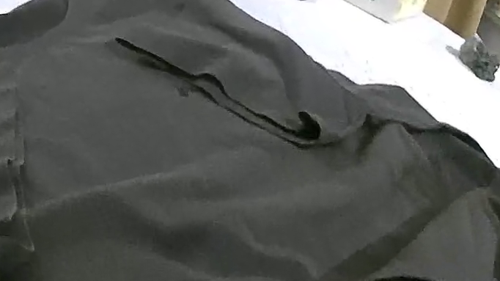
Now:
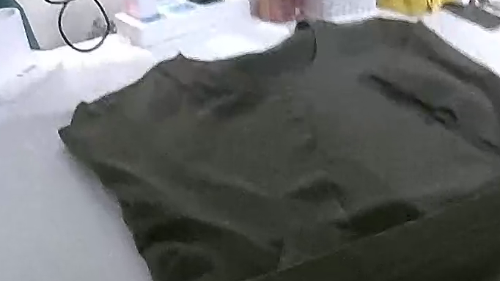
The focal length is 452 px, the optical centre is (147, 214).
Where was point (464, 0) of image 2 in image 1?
out of view
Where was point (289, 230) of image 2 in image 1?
out of view
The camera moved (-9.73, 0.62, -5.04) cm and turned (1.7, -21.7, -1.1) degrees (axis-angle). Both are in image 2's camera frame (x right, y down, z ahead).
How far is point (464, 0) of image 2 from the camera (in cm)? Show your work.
Same point in image 1: out of view, so can't triangulate
Estimated depth ≈ 43.7 cm
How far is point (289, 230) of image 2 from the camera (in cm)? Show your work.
Same point in image 1: out of view, so can't triangulate
Estimated depth ≈ 24.1 cm
